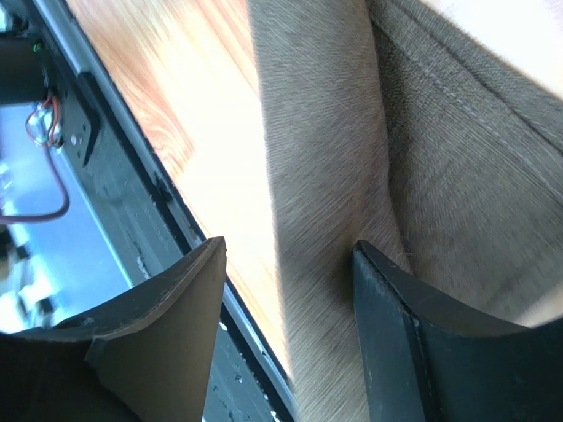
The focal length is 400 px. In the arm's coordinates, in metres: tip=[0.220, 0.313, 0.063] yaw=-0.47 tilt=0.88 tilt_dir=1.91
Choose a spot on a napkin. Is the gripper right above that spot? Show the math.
Napkin: at (453, 164)
Where the gripper would land: (356, 211)
Offset right in the image ≈ 0.042 m
Offset up in the image ≈ 0.029 m
Image right, in the arm's axes = (cos(yaw), sin(yaw)) = (cos(-0.47), sin(-0.47)) = (0.892, -0.453)
Image up, in the arm's axes = (-sin(yaw), cos(yaw)) = (0.453, 0.892)
Move = offset right · image right + offset up · image up = 0.042 · (0.892, -0.453) + 0.029 · (0.453, 0.892) = (0.051, 0.007) m
Goal = tip + move = (0.220, 0.313) + (0.051, 0.007) = (0.271, 0.320) m
Distance to move = √(0.051² + 0.007²) = 0.051 m
Lined up (within 0.02 m)? 0.051 ≥ 0.02, so no
